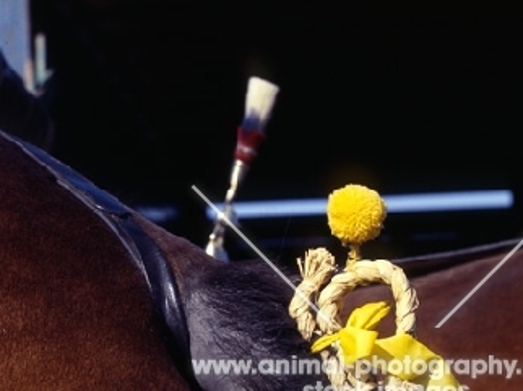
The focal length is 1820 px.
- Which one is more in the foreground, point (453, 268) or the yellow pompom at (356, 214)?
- the yellow pompom at (356, 214)
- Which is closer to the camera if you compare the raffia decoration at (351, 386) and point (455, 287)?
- the raffia decoration at (351, 386)
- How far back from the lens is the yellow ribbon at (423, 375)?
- 1.54m
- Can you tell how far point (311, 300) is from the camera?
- 1.55m
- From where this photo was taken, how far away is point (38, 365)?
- 1.44m
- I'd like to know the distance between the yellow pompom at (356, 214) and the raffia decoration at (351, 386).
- 0.15m
